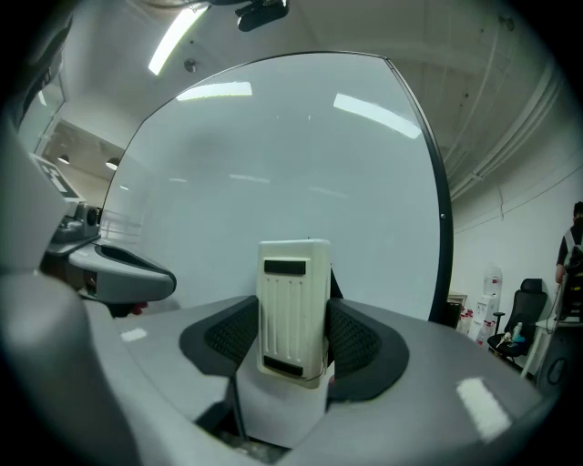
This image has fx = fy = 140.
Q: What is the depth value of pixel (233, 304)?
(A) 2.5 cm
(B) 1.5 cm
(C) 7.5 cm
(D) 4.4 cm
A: C
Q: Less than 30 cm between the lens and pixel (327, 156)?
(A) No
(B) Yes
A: B
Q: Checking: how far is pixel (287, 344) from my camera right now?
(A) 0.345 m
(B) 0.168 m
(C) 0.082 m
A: C
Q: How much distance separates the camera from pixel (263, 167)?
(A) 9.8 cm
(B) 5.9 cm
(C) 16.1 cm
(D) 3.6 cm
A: C
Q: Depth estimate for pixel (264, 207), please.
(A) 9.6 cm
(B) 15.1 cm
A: B
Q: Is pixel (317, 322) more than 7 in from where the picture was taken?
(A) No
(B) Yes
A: A
